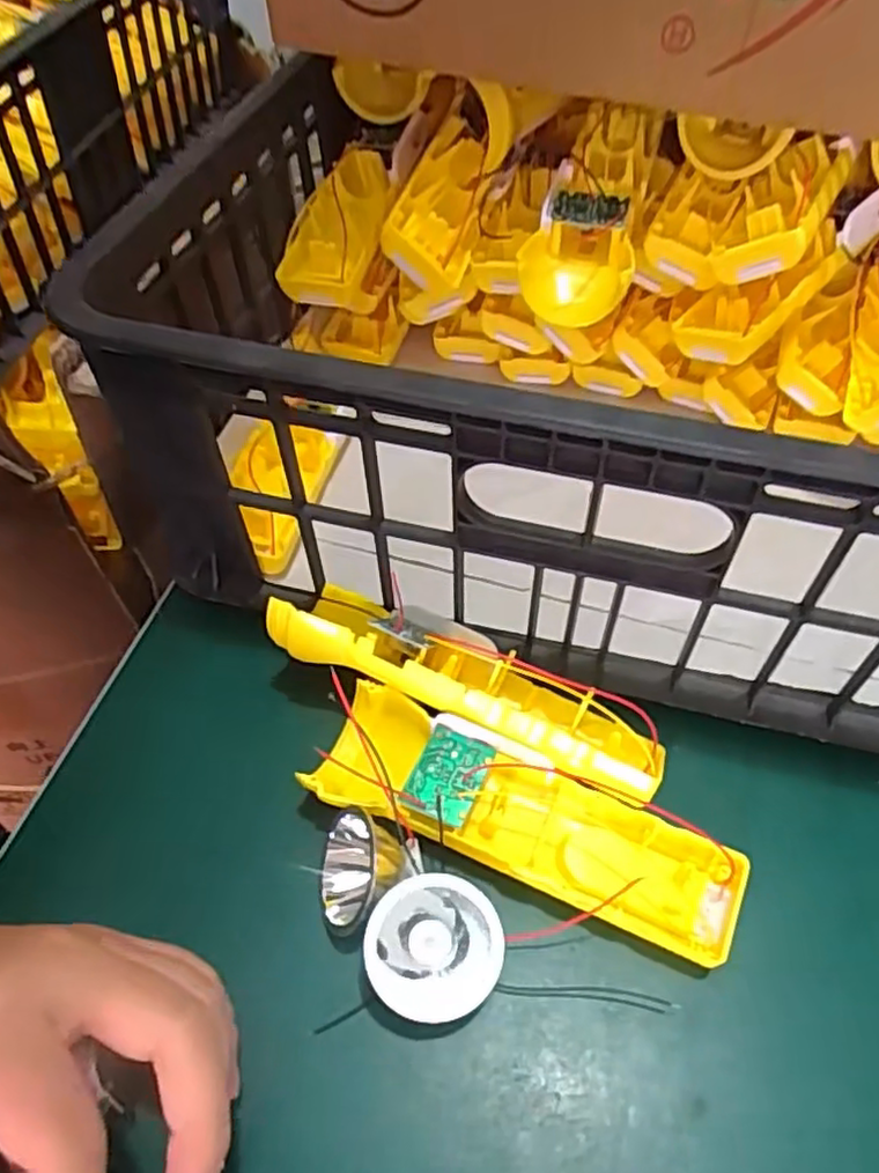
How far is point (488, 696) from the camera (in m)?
0.29
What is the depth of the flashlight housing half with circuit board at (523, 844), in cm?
28.0
